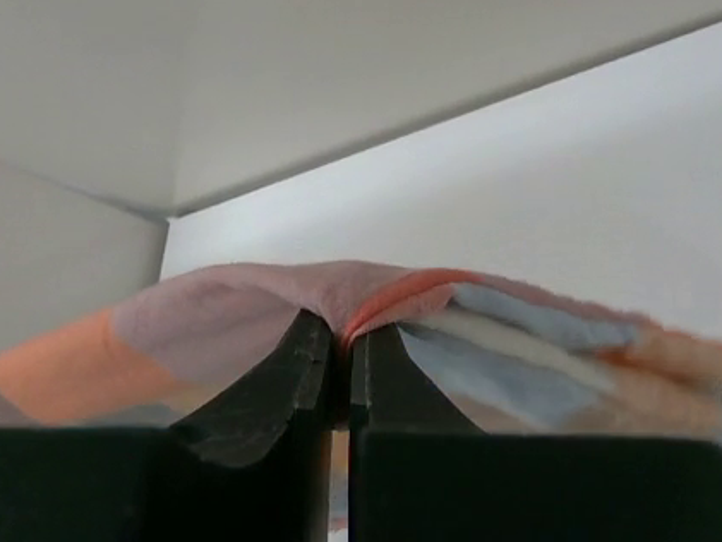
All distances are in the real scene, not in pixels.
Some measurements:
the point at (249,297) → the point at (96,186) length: 34.6 inches.
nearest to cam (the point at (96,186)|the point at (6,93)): The point at (6,93).
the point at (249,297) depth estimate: 6.2 inches.
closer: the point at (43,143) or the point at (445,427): The point at (445,427).
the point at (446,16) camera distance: 22.5 inches.
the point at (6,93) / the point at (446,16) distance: 19.1 inches.
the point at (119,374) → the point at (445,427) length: 5.5 inches.
